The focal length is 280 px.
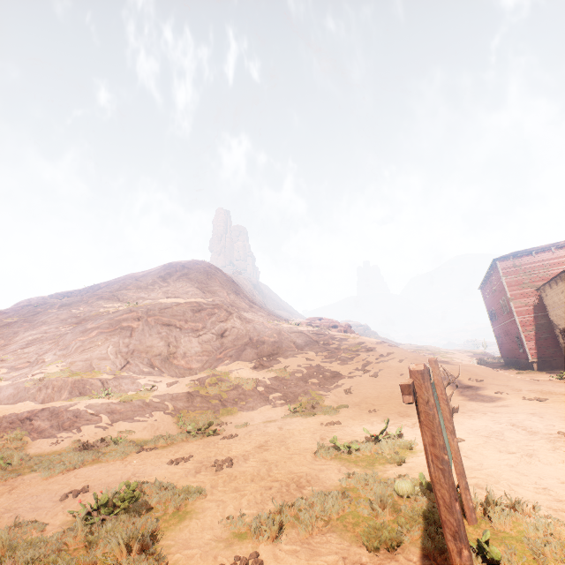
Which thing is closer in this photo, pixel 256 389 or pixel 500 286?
pixel 256 389

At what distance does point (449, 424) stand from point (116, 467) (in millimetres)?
9498

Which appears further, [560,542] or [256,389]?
[256,389]

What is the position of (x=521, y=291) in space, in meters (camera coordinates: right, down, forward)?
(23.39, 0.91, 27.67)

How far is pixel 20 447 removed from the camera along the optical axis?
11.6 m

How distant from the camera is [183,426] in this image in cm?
1347

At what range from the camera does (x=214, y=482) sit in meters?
6.63

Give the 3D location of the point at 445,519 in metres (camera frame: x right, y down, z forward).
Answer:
(1.12, 1.63, 1.94)

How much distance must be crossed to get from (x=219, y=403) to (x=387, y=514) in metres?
13.4

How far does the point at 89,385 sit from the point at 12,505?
11.9m

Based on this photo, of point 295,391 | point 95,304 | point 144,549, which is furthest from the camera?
point 95,304

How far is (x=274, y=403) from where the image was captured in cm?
1650

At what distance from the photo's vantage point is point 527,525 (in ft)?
12.4

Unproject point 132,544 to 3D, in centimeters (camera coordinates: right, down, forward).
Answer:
(-216, 378, 408)

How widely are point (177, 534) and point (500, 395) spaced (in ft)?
48.4

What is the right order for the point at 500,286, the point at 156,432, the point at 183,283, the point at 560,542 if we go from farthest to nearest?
1. the point at 183,283
2. the point at 500,286
3. the point at 156,432
4. the point at 560,542

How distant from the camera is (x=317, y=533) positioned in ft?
13.7

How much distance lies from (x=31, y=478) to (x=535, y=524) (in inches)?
482

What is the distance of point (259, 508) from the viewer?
5.13 meters

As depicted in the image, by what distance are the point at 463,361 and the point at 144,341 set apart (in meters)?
49.9

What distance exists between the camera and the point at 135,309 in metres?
26.8

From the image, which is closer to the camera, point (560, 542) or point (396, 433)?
point (560, 542)

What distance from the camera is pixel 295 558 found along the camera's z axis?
12.0 ft
